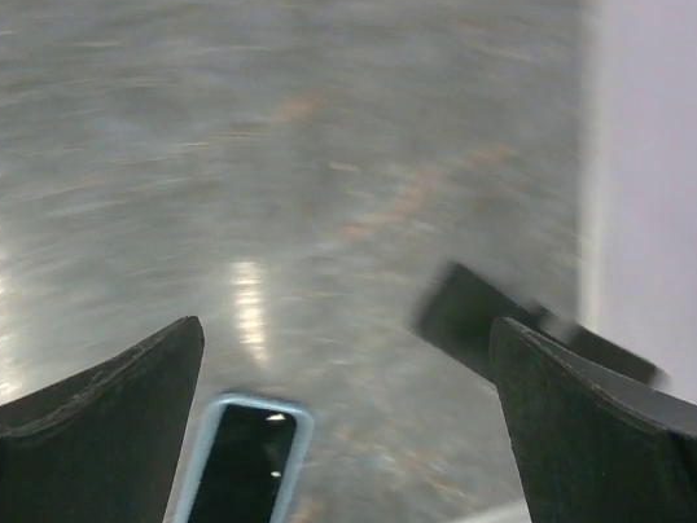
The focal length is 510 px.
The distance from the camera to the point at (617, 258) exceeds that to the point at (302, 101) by 9.8 cm.
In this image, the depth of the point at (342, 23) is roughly 37.2 cm.
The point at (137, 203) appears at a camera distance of 34.6 cm.
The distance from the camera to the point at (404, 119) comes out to 39.8 cm.
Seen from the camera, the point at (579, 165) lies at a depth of 45.6 cm.
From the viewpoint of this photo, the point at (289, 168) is 37.5 cm away.
